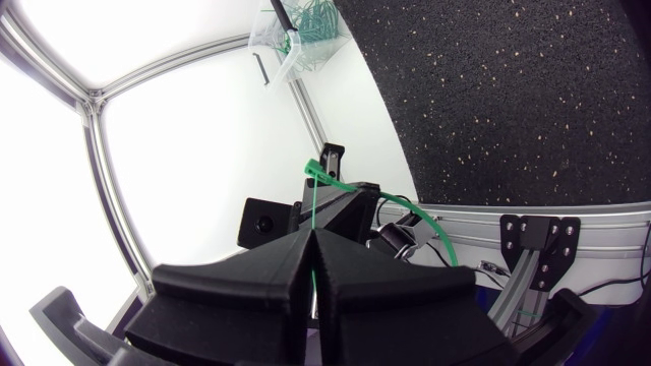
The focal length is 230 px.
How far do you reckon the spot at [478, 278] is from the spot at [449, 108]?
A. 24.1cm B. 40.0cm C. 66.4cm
B
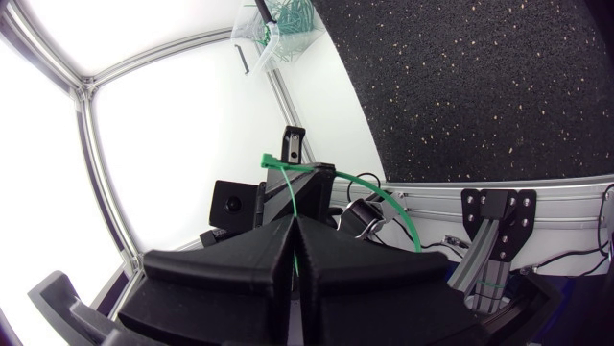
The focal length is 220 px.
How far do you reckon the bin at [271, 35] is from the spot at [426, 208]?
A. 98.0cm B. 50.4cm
B
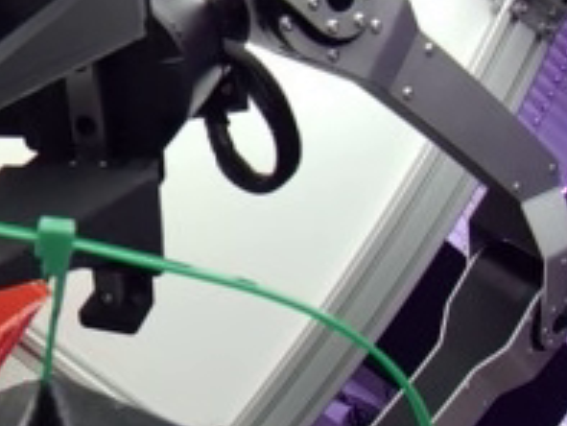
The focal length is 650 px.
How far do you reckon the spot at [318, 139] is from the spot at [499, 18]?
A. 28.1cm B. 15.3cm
A
